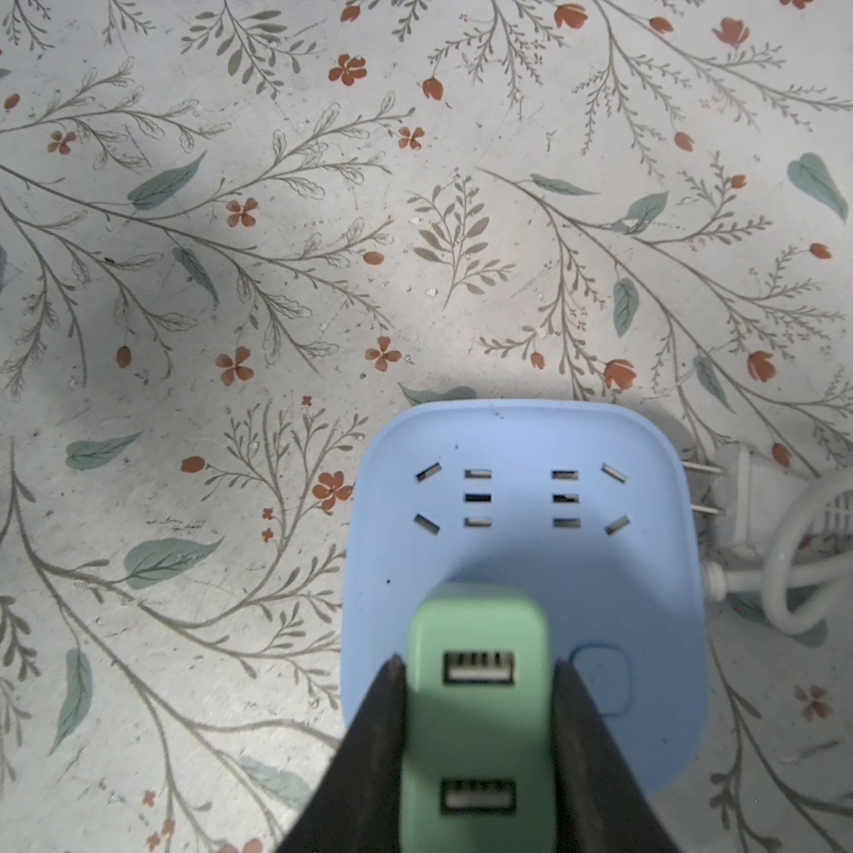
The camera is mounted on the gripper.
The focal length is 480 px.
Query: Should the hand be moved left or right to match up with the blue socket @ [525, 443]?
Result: The answer is right.
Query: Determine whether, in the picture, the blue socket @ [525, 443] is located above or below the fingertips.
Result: The blue socket @ [525, 443] appears above the fingertips in the picture.
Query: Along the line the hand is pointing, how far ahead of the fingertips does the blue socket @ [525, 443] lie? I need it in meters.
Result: The blue socket @ [525, 443]: 0.060 meters.
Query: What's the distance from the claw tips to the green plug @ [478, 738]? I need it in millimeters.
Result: 15 millimeters, roughly.
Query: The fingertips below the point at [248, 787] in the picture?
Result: No.
